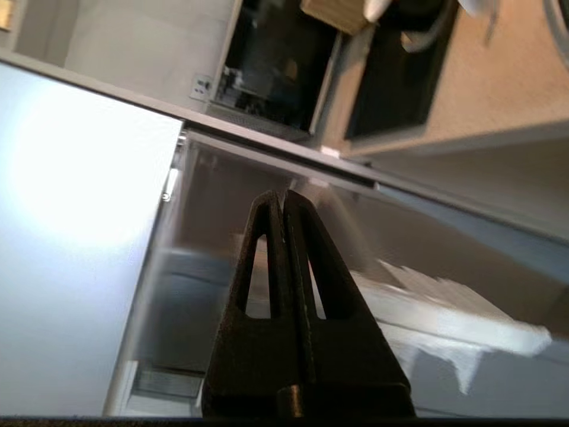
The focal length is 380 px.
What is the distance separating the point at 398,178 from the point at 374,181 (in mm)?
52

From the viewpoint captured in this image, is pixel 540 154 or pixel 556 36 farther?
pixel 540 154

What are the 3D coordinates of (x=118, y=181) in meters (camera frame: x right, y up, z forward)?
(-0.292, 0.056, 0.649)

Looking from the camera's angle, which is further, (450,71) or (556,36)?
(450,71)

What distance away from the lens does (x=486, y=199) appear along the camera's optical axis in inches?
37.13

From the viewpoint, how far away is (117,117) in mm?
628

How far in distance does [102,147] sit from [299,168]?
387 mm

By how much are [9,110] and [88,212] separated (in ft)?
0.683

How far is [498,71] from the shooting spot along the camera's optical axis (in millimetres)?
488

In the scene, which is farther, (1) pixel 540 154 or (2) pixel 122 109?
(1) pixel 540 154

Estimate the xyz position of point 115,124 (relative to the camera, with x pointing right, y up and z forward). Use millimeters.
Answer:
(-288, 152, 627)

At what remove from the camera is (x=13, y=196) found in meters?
0.619

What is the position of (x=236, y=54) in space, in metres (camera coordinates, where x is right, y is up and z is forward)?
(-0.129, 0.417, 0.998)

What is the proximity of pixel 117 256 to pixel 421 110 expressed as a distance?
1.883ft

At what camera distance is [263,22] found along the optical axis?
99.3 cm

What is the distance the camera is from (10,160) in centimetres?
60.6

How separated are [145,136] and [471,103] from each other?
19.60 inches

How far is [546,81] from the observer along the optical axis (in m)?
0.417

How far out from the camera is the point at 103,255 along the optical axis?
26.33 inches

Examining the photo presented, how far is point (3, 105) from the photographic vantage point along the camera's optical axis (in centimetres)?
58.5

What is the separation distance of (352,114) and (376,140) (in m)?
0.161

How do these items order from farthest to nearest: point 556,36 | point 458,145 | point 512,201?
point 512,201, point 458,145, point 556,36

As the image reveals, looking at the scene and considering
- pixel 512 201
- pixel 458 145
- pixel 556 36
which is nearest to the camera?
pixel 556 36
